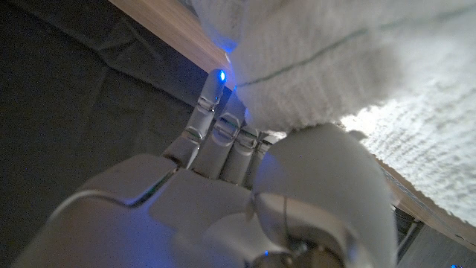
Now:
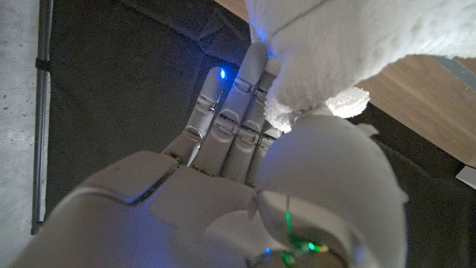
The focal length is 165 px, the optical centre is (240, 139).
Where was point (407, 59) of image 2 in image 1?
hidden
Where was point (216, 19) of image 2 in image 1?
[123, 30]
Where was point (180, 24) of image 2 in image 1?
[71, 23]
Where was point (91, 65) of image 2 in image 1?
out of view
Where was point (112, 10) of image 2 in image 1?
out of view
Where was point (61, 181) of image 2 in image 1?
out of view
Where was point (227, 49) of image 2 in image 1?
[139, 68]
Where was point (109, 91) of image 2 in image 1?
out of view
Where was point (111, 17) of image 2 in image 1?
out of view
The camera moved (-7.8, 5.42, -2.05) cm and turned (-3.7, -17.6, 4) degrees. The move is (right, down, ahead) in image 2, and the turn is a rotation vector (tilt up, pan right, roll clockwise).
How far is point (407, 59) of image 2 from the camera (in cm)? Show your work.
Same point in image 1: hidden, so can't triangulate
Depth by eye ≈ 21.2 cm
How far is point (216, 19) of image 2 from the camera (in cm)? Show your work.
Same point in image 1: (123, 30)
Lens distortion: small, but non-square pixels can throw off triangulation
Depth by eye ≈ 39.6 cm
